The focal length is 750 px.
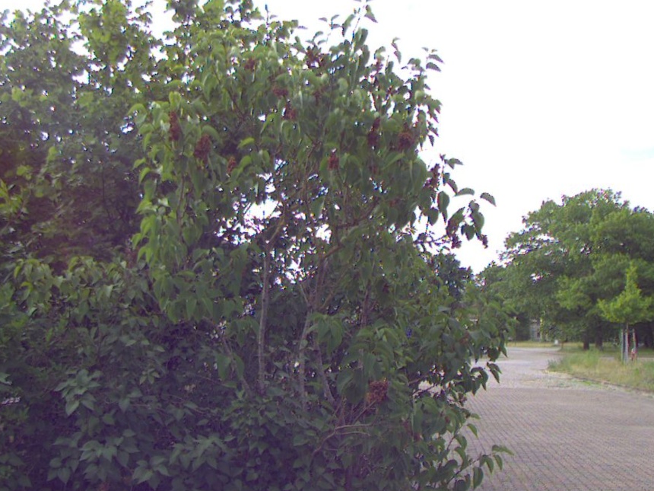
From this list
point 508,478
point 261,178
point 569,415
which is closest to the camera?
point 261,178

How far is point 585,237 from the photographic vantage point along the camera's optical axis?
8032cm

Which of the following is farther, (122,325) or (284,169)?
(122,325)

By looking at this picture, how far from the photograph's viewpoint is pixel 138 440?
185 inches

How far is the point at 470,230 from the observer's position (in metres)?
3.28

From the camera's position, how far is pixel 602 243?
265 feet

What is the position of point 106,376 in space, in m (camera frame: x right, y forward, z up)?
(-1.24, 4.05, -0.70)

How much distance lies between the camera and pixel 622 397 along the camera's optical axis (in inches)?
820

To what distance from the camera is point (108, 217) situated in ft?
17.4

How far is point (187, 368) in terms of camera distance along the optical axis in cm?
441

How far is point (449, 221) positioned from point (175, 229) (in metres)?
1.26

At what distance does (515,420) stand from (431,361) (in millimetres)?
11792

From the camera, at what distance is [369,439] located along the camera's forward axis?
356 centimetres

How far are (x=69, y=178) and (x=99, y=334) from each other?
3.62 ft

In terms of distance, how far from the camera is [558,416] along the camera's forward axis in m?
15.6

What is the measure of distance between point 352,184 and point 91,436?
1.89 m

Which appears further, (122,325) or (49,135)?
(49,135)

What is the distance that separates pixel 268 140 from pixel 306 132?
6.8 inches

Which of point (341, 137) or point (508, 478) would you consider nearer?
point (341, 137)

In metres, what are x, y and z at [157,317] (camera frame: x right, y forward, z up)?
(-0.74, 3.18, -0.30)

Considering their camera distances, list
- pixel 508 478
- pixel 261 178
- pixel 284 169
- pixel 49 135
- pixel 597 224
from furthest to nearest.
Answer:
pixel 597 224 → pixel 508 478 → pixel 49 135 → pixel 261 178 → pixel 284 169

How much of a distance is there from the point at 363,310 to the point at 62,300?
1587 mm

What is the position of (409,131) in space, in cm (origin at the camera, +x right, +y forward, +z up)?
(33, 324, 45)
